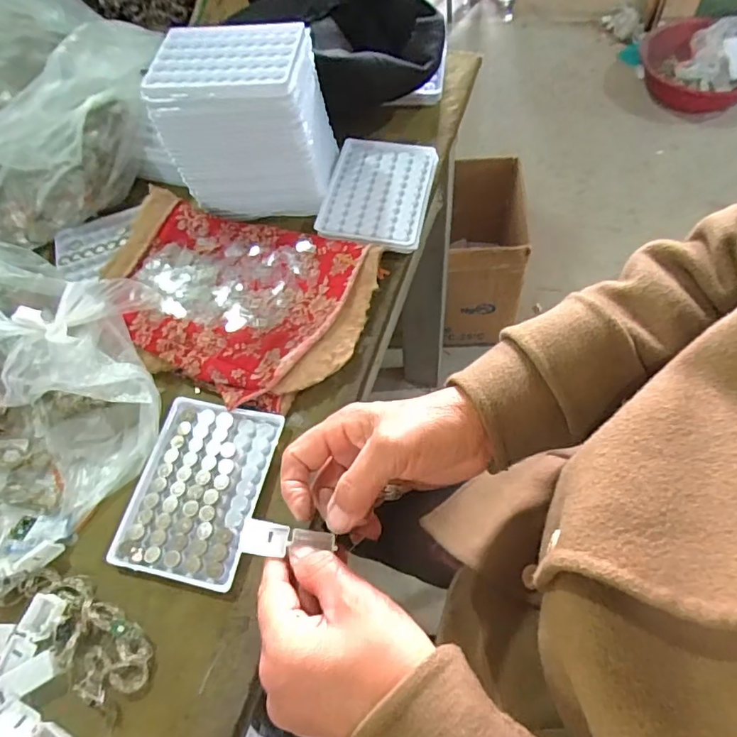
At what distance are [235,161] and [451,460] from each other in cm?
33.0

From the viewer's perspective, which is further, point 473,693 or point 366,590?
point 366,590

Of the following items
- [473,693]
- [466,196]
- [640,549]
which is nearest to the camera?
[640,549]

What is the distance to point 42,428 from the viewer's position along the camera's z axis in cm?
42.2

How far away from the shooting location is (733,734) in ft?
0.592

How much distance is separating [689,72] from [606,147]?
32.8 cm

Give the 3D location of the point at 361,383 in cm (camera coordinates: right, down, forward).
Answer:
(-0.5, 1.2, 41.5)

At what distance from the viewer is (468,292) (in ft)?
3.445

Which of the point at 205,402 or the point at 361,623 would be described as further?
the point at 205,402

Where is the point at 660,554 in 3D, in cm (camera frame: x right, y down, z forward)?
(11.6, 7.4, 20.8)

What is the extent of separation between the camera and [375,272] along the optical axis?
0.449m

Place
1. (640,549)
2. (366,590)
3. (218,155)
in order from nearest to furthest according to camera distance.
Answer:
(640,549) → (366,590) → (218,155)

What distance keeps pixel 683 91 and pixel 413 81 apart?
1.433 m

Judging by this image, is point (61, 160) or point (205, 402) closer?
point (205, 402)

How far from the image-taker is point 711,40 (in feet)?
4.870

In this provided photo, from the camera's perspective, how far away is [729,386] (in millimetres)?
238

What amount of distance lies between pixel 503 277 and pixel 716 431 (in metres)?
0.824

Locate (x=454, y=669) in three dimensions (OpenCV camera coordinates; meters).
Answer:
(0.039, 0.136, 0.235)

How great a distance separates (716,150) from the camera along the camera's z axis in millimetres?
1437

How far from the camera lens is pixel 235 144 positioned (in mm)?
443

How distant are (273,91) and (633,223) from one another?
50.13 inches

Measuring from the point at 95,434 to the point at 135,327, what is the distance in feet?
0.307

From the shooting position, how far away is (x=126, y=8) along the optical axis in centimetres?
75.7
